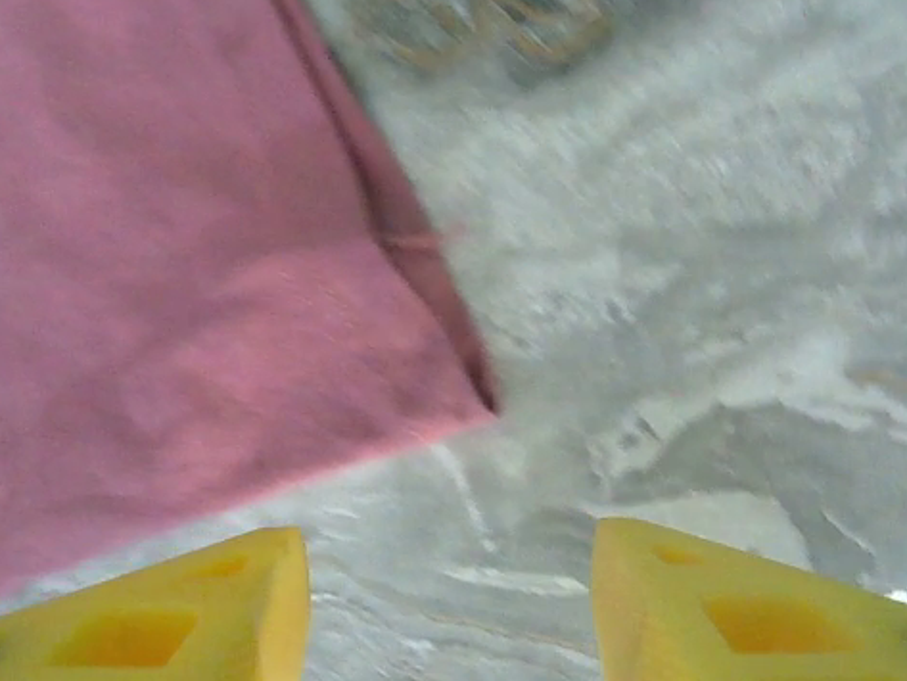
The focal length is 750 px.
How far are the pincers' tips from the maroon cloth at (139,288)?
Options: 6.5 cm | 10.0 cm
10.0 cm
